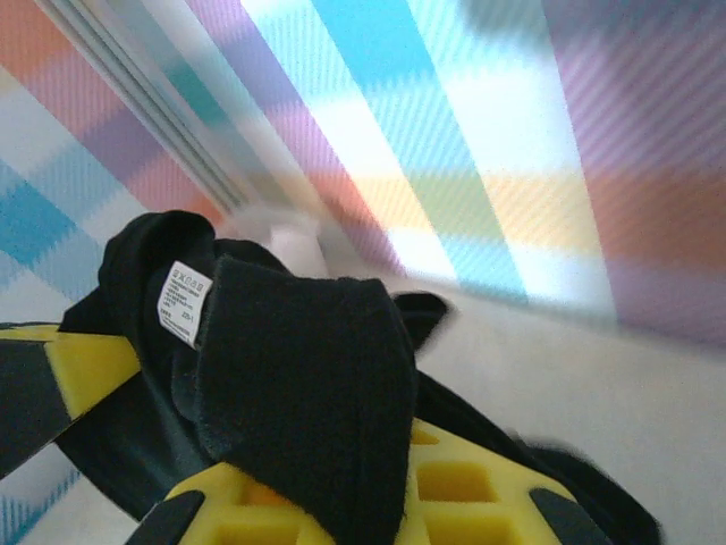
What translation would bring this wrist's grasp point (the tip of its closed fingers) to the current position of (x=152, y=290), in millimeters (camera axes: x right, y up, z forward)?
(-85, 29, 89)

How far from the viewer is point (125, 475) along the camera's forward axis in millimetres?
213

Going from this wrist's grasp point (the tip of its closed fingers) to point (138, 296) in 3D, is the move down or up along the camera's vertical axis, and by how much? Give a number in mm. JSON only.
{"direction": "up", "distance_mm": 26}

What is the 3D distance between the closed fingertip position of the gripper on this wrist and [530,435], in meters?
0.323

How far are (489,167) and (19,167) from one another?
0.608 meters

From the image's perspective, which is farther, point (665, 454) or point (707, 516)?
point (665, 454)

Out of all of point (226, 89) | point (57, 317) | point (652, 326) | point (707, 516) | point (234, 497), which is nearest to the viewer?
point (234, 497)

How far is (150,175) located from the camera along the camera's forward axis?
2.296ft

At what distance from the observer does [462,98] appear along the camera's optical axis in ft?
1.066

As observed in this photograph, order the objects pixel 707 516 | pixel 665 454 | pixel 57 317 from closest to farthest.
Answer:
pixel 707 516, pixel 665 454, pixel 57 317

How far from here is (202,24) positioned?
45.7 cm

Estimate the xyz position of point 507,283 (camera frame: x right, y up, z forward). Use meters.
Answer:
(0.157, -0.010, 0.468)

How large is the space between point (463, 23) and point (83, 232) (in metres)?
0.608

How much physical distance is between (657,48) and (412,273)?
38.7 centimetres

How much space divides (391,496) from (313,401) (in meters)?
0.017

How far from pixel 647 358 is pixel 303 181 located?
426 millimetres

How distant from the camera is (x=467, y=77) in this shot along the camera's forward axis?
30.9cm

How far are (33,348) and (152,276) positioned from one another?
5.9 cm

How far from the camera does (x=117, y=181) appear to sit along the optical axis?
671 millimetres

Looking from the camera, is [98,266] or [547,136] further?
[98,266]

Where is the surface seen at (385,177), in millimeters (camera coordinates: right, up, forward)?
(29, 101, 466)

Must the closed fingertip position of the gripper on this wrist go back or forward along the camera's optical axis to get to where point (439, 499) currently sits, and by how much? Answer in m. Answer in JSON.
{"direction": "back", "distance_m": 0.022}

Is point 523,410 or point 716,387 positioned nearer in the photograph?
point 716,387

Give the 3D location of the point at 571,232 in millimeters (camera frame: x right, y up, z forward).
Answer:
(173, 34, 359)

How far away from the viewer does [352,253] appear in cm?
66.7

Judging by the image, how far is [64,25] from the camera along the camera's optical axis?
1.949 feet

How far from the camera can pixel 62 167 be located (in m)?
0.623
